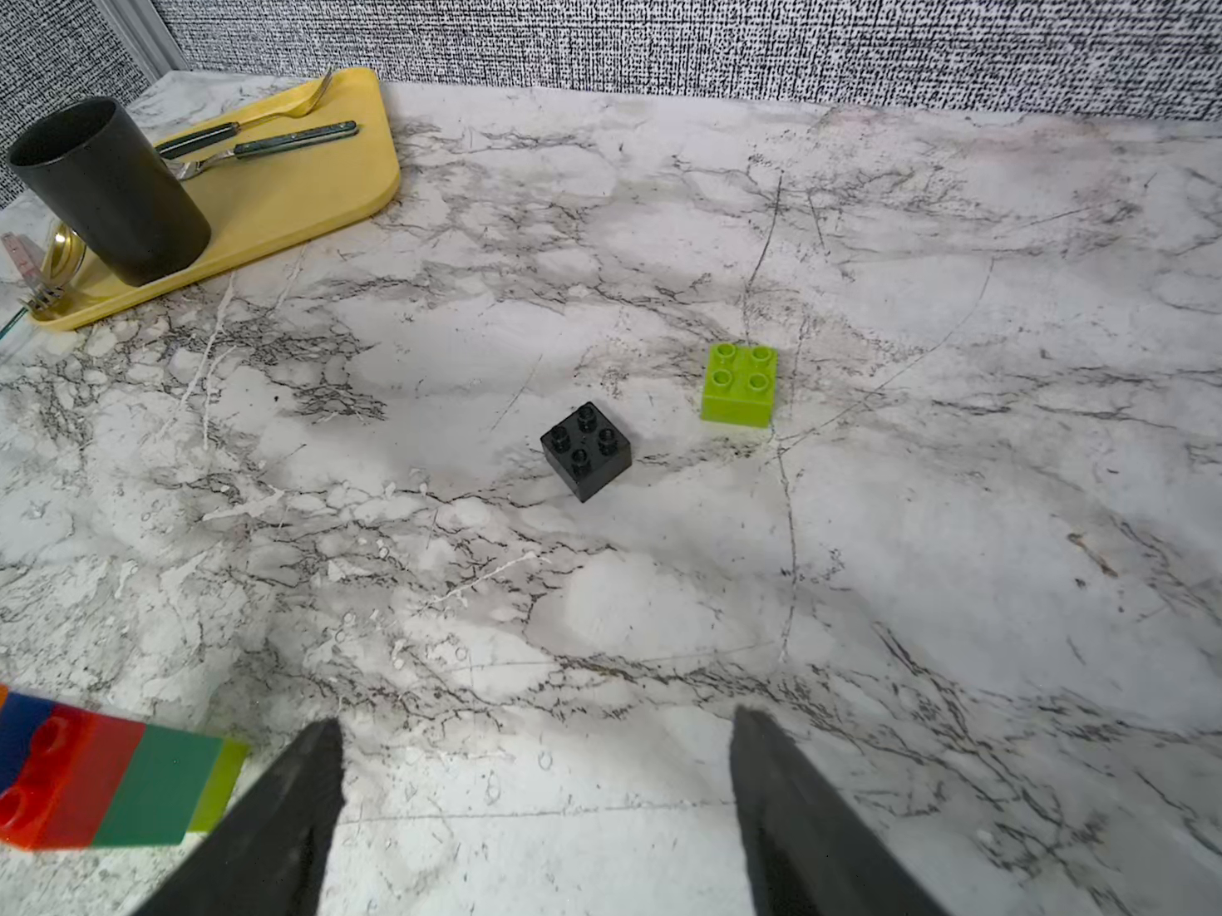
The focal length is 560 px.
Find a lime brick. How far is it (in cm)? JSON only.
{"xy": [743, 366], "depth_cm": 27.2}
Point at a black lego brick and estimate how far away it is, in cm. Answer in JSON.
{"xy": [588, 446], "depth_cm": 26.8}
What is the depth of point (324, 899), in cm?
21.0
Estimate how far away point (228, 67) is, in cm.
66.8
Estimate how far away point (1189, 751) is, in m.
0.184
